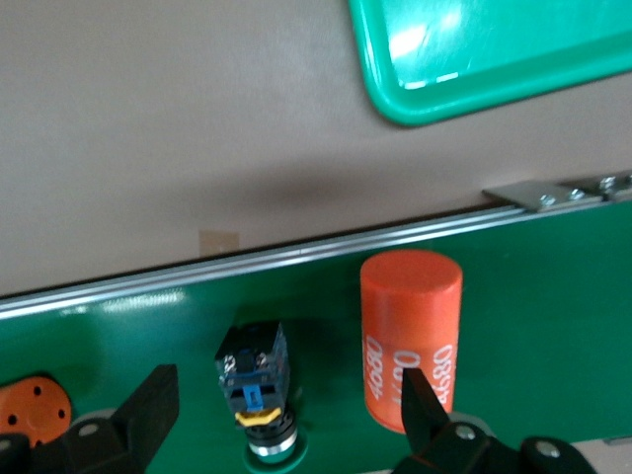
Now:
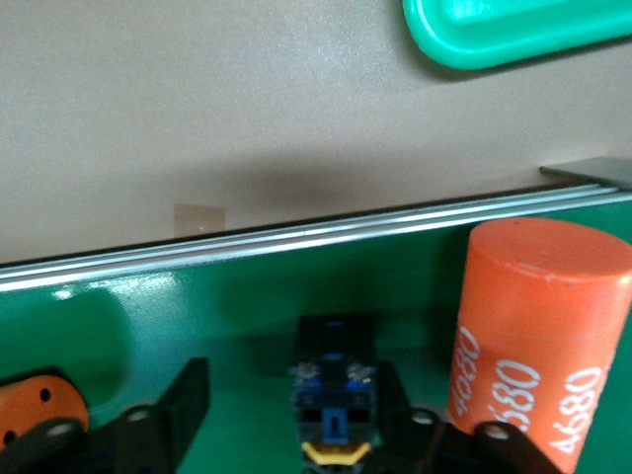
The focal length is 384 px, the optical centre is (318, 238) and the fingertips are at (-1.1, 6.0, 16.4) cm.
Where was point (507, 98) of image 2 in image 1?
[451, 139]
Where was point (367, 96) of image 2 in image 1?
[344, 142]
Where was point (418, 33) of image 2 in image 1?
[376, 100]
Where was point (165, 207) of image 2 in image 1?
[191, 234]
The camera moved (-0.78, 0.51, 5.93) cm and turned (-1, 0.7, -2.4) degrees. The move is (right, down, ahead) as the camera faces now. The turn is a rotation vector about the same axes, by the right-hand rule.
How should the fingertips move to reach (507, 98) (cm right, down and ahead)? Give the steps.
Match in image 1: (451, 139)
Lens distortion: small
Corrected for the turn = (451, 139) rotated by (1, -0.7, 2.4) degrees = (451, 138)
Parallax in x = 451 - 507 = -56 px
Pixels from centre = 451 - 318 = 133 px
Depth = (focal length × move right - pixels from centre × move ahead) / parallax = (384 × (-0.78) - 133 × 5.93) / (-56) = (-299.52 - 788.69) / (-56) = -1088.21 / (-56) = 19.4 cm
Right of the camera = (x - centre x) × depth / focal length = (507 - 318) × 19.4 / 384 = 9.5 cm
Down from the camera = (y - centre y) × depth / focal length = (98 - 238) × 19.4 / 384 = -7.1 cm
Offset = (right, down, depth) - fingertips = (9.5, -7.1, 19.4) - (-1.1, 6.0, 16.4) = (10.6, -13.1, 3.0) cm
Would the fingertips close on that exact spot? no
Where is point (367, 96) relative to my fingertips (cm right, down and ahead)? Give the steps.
Match in image 1: (344, 142)
Lens distortion: small
Corrected for the turn = (344, 142) rotated by (1, -0.7, 2.4) degrees = (344, 136)
Parallax in y = 136 - 96 = 40 px
Pixels from centre = 136 - 238 = -102 px
Depth = (focal length × move down - pixels from centre × move ahead) / parallax = (384 × 0.51 - (-102) × 5.93) / 40 = (195.84 - (-604.86)) / 40 = 800.7 / 40 = 20.0 cm
Right of the camera = (x - centre x) × depth / focal length = (367 - 318) × 20.0 / 384 = 2.6 cm
Down from the camera = (y - centre y) × depth / focal length = (96 - 238) × 20.0 / 384 = -7.4 cm
Offset = (right, down, depth) - fingertips = (2.6, -7.4, 20.0) - (-1.1, 6.0, 16.4) = (3.7, -13.4, 3.6) cm
Would the fingertips close on that exact spot? no
